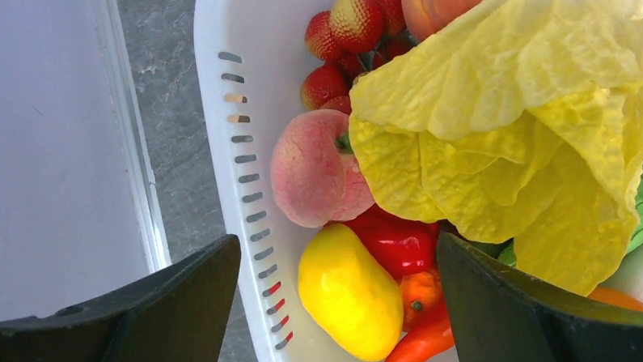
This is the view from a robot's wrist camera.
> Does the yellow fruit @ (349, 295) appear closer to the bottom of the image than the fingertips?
Yes.
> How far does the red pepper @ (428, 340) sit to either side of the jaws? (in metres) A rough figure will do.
Right by 0.07 metres.
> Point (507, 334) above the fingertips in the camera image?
No.
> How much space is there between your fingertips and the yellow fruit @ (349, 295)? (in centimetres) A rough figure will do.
8 centimetres.
